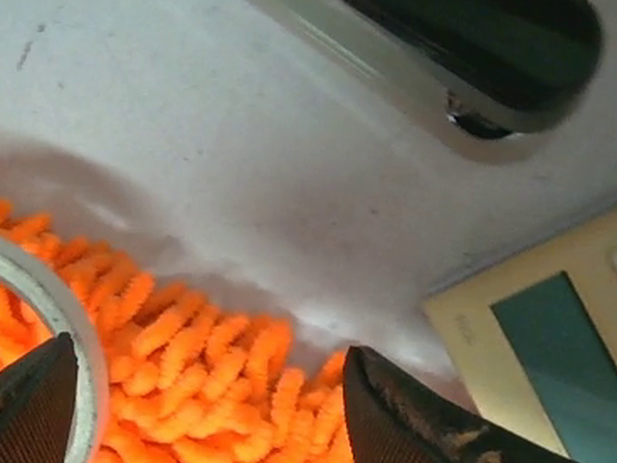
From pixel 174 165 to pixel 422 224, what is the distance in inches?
3.27

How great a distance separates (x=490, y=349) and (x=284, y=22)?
4.63 inches

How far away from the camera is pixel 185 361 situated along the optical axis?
0.195 meters

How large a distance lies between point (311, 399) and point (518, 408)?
0.060 meters

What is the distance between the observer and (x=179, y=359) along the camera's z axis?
19.4cm

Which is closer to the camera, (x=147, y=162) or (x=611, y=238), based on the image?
(x=611, y=238)

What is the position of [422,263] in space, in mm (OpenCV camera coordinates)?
(35, 10, 217)

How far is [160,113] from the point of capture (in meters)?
0.221

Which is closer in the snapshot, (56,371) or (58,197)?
(56,371)

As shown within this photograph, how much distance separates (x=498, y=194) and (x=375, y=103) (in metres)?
0.047

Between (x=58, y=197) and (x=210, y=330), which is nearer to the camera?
(x=210, y=330)

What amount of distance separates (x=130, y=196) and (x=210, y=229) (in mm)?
30

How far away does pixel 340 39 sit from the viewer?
20.5cm

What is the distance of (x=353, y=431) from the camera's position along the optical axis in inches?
5.36

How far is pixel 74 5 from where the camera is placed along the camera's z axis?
0.222 metres

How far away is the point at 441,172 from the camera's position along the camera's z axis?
0.215 m

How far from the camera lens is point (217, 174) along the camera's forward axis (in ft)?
0.724

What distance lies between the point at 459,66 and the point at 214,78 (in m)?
0.089

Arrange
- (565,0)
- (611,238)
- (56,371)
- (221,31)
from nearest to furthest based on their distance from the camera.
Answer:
1. (56,371)
2. (565,0)
3. (611,238)
4. (221,31)

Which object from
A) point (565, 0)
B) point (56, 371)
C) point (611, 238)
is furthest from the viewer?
point (611, 238)

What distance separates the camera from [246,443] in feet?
0.631

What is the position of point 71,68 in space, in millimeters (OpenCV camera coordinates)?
(-81, -56, 223)

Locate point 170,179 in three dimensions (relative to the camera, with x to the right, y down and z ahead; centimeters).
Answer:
(-4.7, -1.8, 22.2)
